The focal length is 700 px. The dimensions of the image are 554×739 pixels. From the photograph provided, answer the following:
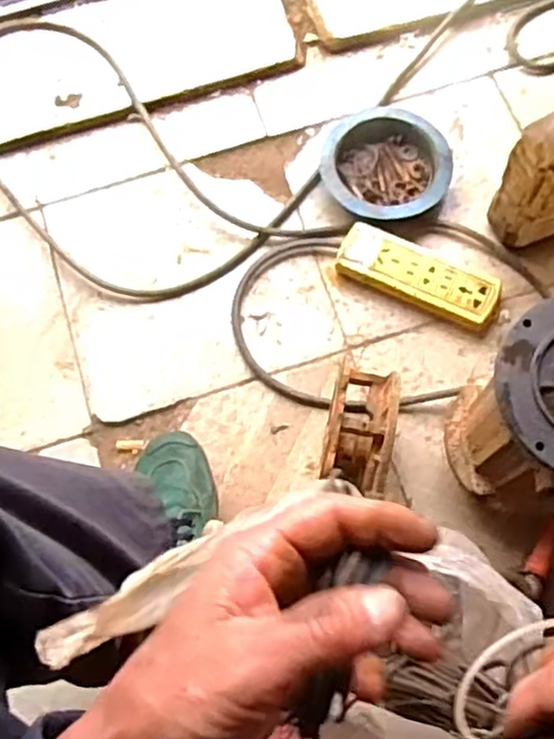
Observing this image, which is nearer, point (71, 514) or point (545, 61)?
point (71, 514)

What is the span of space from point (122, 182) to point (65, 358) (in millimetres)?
241

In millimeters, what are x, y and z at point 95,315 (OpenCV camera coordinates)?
(-216, -64, 832)

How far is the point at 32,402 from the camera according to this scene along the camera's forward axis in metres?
0.803

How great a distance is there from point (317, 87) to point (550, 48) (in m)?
0.313

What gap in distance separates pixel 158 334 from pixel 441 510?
37.8 centimetres

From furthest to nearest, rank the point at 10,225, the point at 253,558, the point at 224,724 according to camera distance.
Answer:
the point at 10,225 > the point at 253,558 > the point at 224,724

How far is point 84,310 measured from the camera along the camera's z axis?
83.3cm

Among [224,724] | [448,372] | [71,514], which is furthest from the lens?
[448,372]

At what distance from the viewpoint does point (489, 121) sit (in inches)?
35.09

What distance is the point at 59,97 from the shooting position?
915 millimetres

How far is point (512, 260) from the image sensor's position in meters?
0.820

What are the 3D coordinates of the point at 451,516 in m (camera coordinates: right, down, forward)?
(0.184, 0.156, 0.732)

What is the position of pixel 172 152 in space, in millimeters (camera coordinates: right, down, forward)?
(-131, -272, 881)

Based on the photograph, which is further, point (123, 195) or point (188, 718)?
point (123, 195)

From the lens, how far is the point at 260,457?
30.18 inches

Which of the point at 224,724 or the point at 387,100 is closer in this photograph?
the point at 224,724

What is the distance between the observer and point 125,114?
0.917 m

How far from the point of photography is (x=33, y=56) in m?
0.937

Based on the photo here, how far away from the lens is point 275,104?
3.021 feet

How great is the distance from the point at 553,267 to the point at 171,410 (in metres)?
0.477

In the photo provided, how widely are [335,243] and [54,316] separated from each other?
345 millimetres

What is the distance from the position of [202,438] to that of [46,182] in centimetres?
39.2
